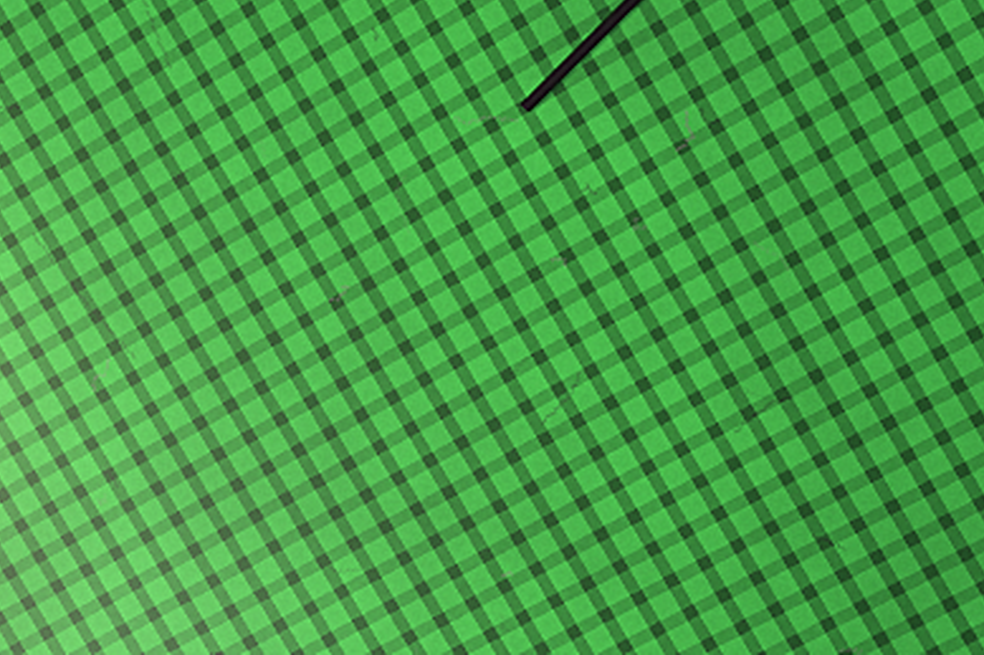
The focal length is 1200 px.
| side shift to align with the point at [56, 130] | 9.2 centimetres to the left. |
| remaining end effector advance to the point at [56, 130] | 20.6 centimetres. |
